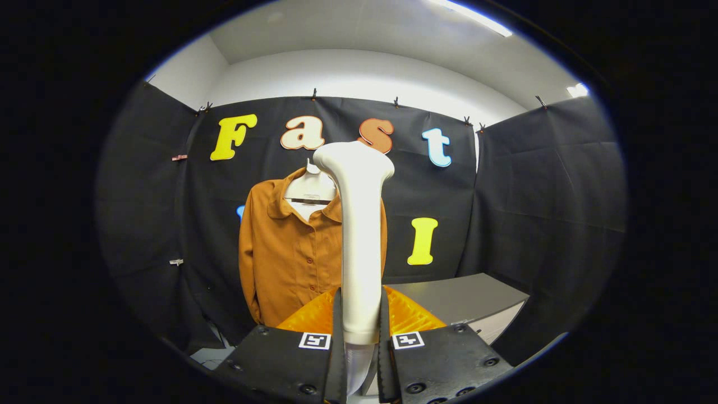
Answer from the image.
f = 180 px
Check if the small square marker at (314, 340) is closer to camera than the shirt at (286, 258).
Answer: yes
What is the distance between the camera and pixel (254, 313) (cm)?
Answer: 44.0 cm
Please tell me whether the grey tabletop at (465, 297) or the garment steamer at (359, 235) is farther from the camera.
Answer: the grey tabletop
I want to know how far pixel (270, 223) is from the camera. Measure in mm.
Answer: 457 mm
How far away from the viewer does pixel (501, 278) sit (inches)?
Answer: 29.0 in
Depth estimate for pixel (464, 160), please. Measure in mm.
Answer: 1009 mm
